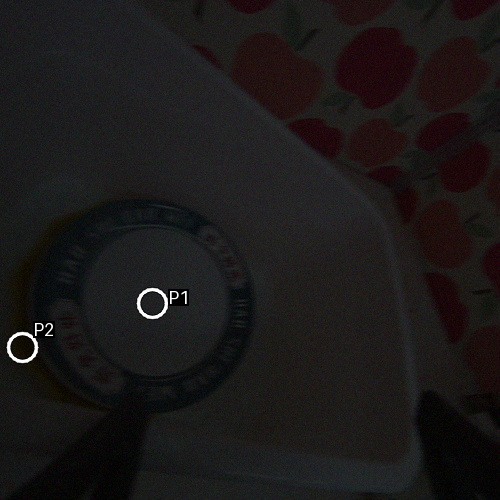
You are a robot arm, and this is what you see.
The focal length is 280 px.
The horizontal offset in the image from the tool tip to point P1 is 118 mm to the left.
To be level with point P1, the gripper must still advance 142 mm.
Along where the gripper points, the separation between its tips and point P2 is 84 mm.
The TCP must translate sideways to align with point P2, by 184 mm to the left.
